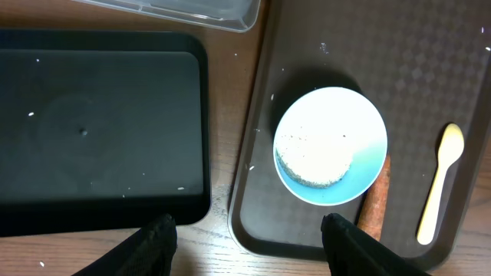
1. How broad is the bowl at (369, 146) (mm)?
117
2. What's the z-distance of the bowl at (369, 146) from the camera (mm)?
271
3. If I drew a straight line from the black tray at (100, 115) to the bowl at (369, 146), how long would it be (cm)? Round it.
29
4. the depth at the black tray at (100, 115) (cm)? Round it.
26
